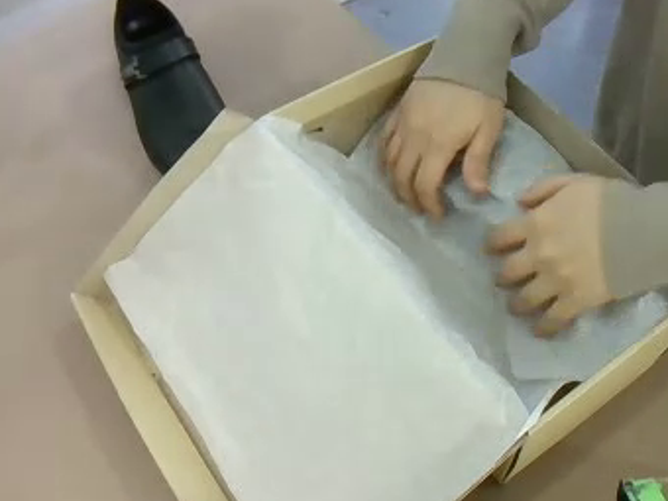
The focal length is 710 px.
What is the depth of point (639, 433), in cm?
55.2
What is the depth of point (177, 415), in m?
0.54
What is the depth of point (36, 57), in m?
0.77
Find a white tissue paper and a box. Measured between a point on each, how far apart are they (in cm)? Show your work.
White tissue paper: pixel (350, 370), depth ≈ 47.3 cm
Box: pixel (338, 111), depth ≈ 59.7 cm
Offset across the image ≈ 20.8 cm
Depth offset = 59.7 - 47.3 = 12.4 cm
Straight-line distance = sqrt(offset across the image^2 + depth offset^2) = sqrt(20.8^2 + 12.4^2) = 24.2 cm
